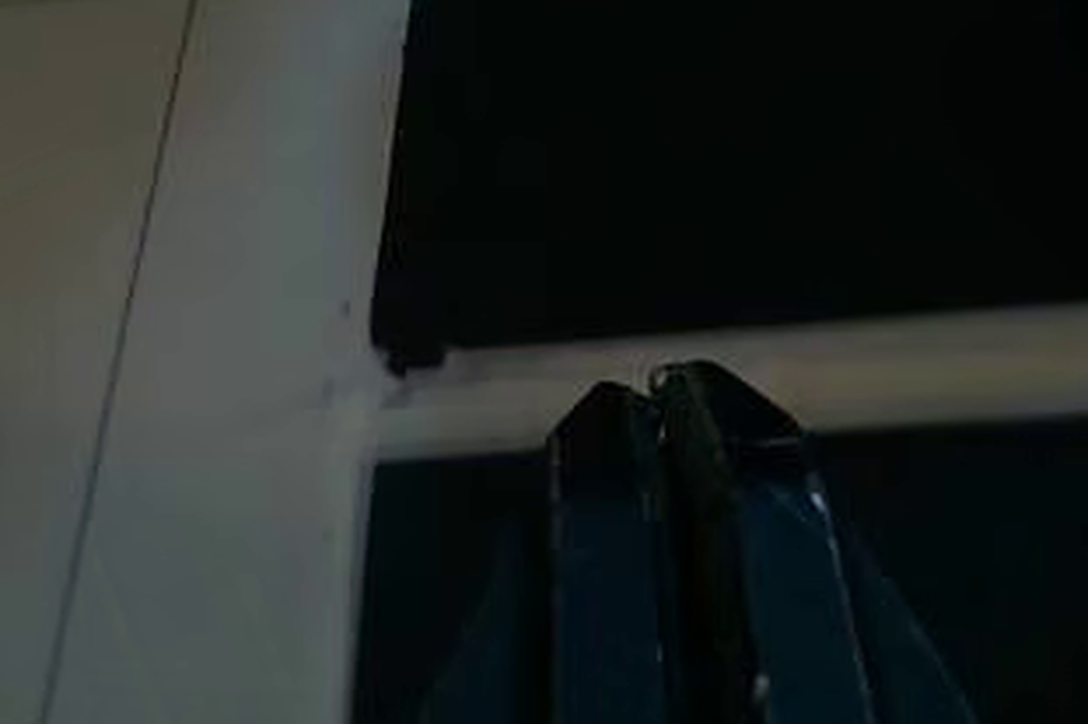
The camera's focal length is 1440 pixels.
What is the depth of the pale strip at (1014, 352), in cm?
85.8
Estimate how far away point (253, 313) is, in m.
0.901
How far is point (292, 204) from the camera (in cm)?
93.7
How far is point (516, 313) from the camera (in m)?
0.868
